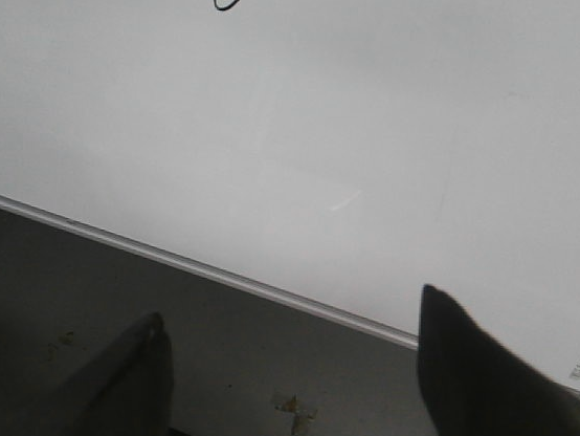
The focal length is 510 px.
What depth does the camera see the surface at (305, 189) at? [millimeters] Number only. 436
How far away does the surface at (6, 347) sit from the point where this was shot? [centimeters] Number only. 122.8
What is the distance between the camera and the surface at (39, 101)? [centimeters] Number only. 47.8
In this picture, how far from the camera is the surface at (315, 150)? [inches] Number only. 16.3
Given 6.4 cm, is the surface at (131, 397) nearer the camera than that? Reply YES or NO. NO.
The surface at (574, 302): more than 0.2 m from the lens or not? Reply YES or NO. YES.
